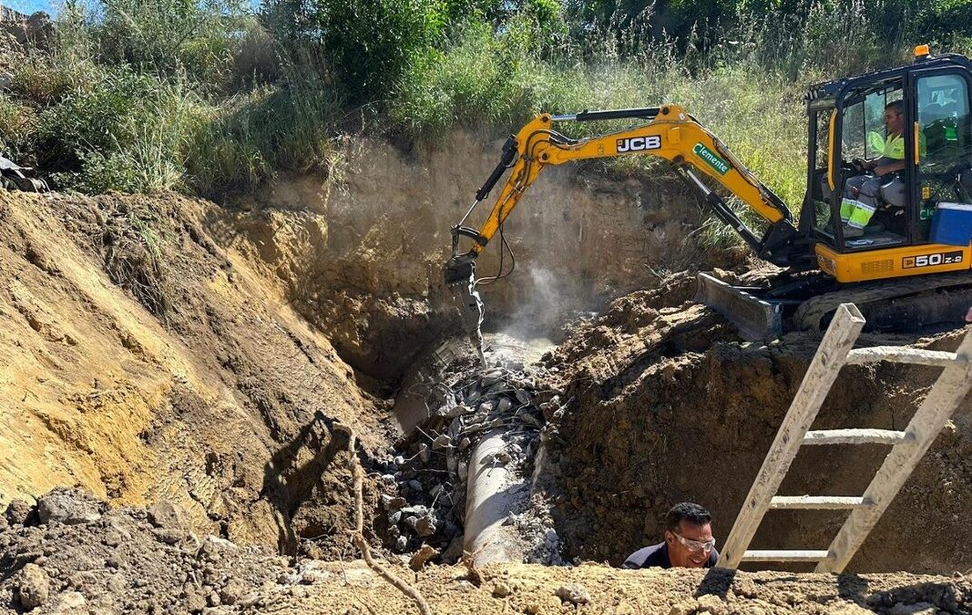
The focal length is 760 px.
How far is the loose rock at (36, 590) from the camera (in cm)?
294.1
